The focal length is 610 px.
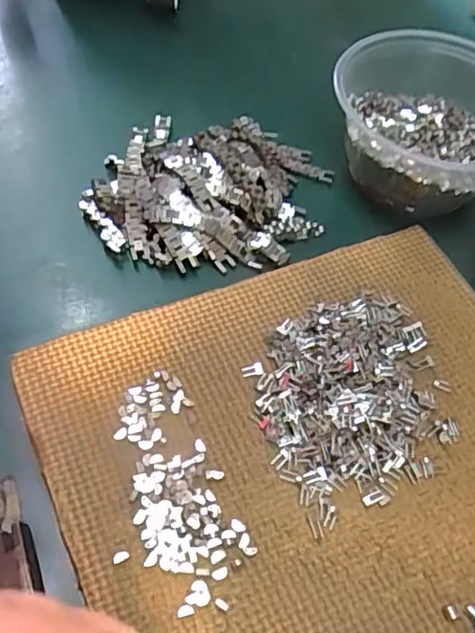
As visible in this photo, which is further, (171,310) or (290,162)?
(290,162)

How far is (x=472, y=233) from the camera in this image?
0.425 m

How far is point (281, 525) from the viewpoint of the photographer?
0.277m

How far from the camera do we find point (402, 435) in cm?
30.4

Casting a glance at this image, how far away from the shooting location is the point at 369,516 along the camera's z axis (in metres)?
0.282

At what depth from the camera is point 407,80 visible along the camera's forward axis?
1.430ft

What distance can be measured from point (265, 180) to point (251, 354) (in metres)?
0.123

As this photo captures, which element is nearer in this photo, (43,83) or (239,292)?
(239,292)

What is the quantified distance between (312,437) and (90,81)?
1.071 ft

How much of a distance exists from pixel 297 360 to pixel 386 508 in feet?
0.287

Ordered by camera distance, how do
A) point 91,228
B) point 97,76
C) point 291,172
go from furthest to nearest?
point 97,76 > point 291,172 > point 91,228

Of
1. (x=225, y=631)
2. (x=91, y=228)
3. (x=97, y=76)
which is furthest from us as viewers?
(x=97, y=76)

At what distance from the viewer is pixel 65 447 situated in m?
0.290

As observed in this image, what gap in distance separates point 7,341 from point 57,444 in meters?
0.073

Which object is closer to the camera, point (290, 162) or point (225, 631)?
point (225, 631)

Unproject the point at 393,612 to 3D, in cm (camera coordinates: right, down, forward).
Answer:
(6.9, 13.0, 25.8)

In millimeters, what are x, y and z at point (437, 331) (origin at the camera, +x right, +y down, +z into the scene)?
(115, 9, 349)

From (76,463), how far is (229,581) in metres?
0.090

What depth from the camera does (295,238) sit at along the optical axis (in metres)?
0.392

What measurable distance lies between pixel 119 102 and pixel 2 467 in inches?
11.07

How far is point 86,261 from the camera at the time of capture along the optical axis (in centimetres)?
37.2

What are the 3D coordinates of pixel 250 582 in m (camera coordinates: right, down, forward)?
(0.006, 0.118, 0.260)

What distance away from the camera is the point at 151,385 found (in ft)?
1.017
